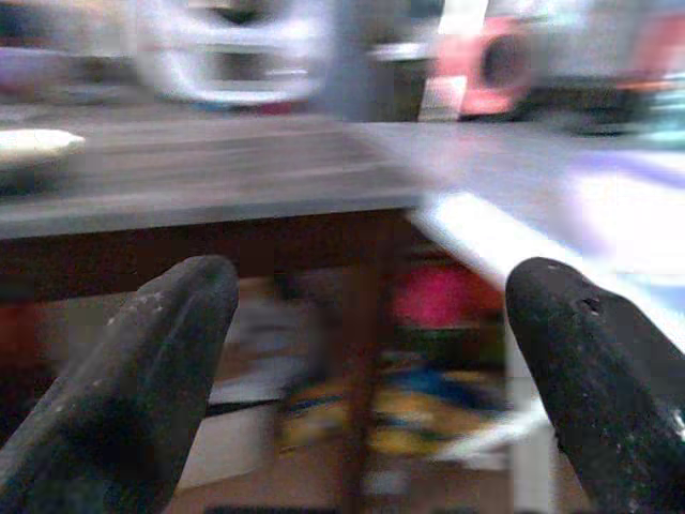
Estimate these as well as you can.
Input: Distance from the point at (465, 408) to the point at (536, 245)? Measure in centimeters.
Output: 68.0
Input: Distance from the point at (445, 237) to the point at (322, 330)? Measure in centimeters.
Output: 51.0
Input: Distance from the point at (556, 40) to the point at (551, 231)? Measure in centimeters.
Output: 72.8
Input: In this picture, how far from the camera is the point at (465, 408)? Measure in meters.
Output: 0.908
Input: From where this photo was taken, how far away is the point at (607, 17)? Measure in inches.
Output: 34.1
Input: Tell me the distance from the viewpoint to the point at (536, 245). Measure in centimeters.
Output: 32.0
